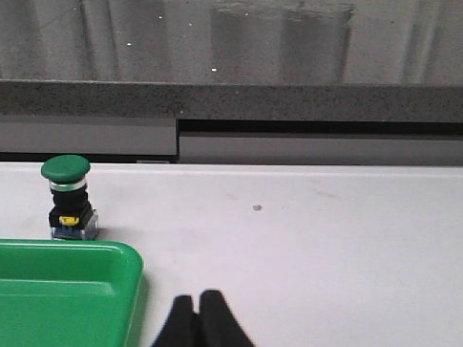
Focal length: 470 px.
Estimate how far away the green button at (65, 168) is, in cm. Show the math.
True span ≈ 3.7 cm
Endpoints: (41, 168), (89, 168)
Span in the image = 89 - 41 = 48 px
Depth = focal length * true span / span in the image = 470 * 3.7 / 48 = 36.2 cm
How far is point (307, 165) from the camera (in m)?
0.546
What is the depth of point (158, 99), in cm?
49.9
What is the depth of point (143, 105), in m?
0.503
